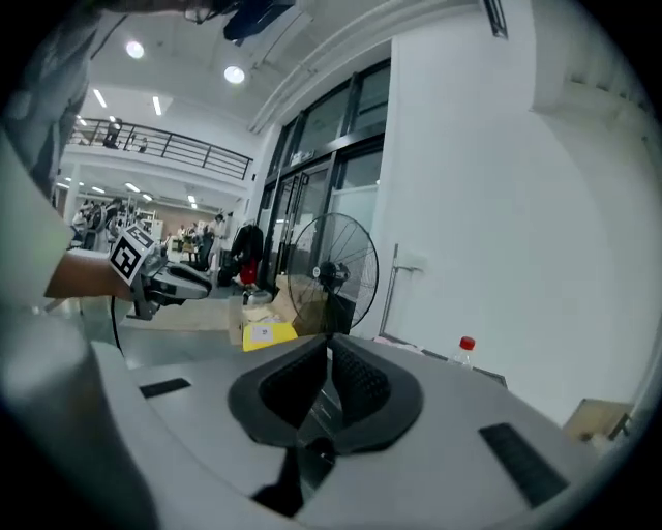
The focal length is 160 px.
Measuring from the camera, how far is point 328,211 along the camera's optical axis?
1.97 meters

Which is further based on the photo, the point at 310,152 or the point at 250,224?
the point at 250,224

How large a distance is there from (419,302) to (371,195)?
45.64 inches

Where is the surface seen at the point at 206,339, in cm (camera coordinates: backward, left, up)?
(-141.3, 144.8, -88.9)

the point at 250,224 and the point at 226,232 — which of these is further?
the point at 226,232

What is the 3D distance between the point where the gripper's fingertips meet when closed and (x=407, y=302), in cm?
95.6

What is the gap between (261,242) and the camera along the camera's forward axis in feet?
10.24

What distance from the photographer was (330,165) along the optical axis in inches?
75.19

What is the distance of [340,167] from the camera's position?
6.349 ft

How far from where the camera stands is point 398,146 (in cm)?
98.7

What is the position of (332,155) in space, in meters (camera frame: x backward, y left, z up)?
(-1.898, -0.007, 1.448)

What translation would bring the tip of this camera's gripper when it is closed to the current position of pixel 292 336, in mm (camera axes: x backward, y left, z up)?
(-944, 280, -489)

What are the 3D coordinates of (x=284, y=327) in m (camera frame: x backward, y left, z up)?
(-1.155, 0.371, -0.518)

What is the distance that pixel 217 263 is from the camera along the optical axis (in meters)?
3.74

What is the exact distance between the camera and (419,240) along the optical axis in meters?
0.88

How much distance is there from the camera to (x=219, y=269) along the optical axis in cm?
341.6

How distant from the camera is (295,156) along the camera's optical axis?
8.426 ft

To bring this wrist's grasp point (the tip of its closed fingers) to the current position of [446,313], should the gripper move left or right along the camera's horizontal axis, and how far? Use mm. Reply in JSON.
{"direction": "right", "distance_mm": 649}

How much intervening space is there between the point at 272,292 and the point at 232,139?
496.3 cm

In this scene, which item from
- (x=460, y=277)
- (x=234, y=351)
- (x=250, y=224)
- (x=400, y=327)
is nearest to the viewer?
(x=460, y=277)

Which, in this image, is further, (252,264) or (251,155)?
(251,155)

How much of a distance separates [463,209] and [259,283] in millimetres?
3652

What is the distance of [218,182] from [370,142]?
15.773ft

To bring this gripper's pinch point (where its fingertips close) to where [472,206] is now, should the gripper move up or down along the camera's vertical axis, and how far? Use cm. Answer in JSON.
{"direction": "up", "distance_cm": 36.0}

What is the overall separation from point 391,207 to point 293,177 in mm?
2414

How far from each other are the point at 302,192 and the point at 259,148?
3.62m

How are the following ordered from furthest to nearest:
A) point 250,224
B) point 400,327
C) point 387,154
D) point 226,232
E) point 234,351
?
point 226,232 → point 250,224 → point 234,351 → point 387,154 → point 400,327
